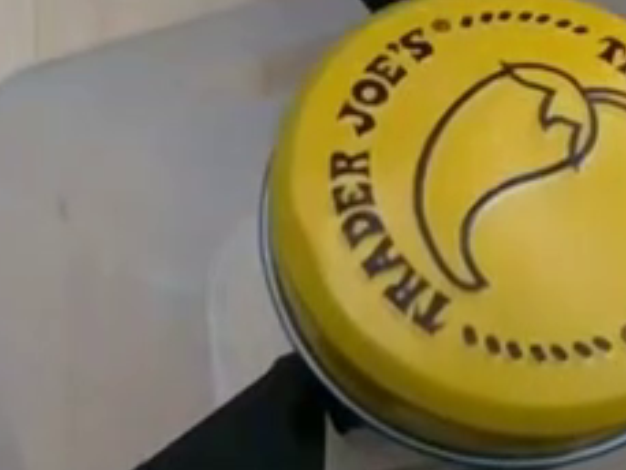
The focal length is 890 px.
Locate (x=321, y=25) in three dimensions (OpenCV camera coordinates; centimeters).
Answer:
(0.3, -5.4, 23.1)

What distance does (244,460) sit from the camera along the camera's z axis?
7.5 cm

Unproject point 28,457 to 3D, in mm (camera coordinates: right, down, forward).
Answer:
(-73, 58, 239)

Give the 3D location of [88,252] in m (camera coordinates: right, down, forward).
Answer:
(-0.059, 0.005, 0.245)

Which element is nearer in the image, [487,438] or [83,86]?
[487,438]

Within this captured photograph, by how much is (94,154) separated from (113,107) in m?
0.014

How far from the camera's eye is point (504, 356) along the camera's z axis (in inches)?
2.80

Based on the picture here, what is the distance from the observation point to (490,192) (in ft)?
0.251

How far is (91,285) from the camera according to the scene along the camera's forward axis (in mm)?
242

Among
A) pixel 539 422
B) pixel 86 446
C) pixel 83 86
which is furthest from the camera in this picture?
pixel 83 86

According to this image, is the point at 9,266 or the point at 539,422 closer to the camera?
the point at 539,422

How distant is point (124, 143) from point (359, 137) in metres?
0.177

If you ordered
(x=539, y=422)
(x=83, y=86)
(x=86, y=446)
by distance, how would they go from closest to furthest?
1. (x=539, y=422)
2. (x=86, y=446)
3. (x=83, y=86)

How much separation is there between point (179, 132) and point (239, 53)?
2.6 cm

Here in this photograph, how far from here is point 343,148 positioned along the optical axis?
7.9cm

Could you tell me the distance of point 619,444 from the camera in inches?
2.89

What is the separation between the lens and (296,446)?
0.084m

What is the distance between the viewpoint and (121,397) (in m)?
0.232

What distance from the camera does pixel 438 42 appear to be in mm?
83

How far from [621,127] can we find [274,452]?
1.69 inches

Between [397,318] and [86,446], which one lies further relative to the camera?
[86,446]

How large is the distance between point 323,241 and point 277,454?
0.064 feet
